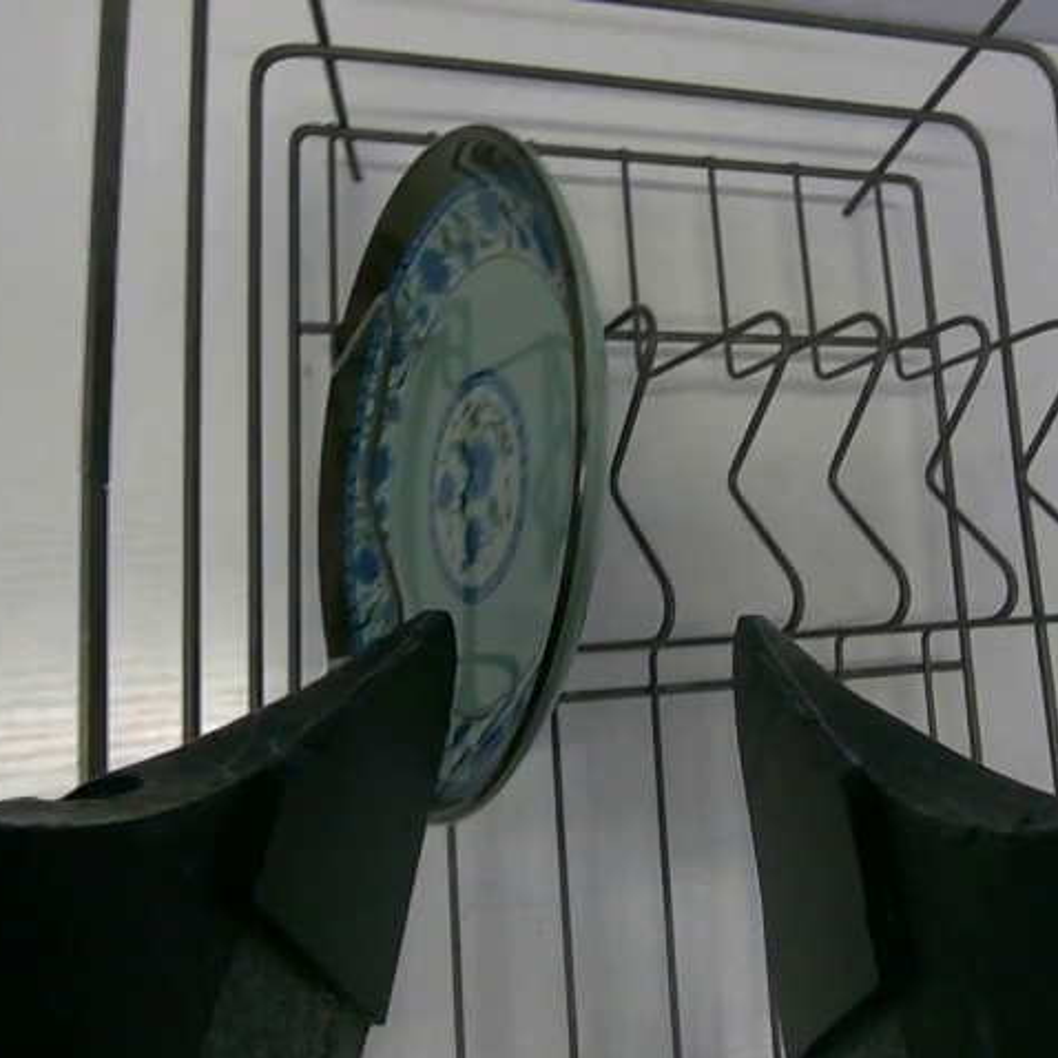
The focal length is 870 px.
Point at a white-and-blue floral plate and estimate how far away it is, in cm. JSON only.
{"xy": [463, 426], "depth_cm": 19.0}
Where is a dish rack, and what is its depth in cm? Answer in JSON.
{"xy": [990, 421], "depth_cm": 32.1}
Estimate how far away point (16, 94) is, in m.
0.251
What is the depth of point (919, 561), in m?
0.303
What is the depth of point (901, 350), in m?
0.315
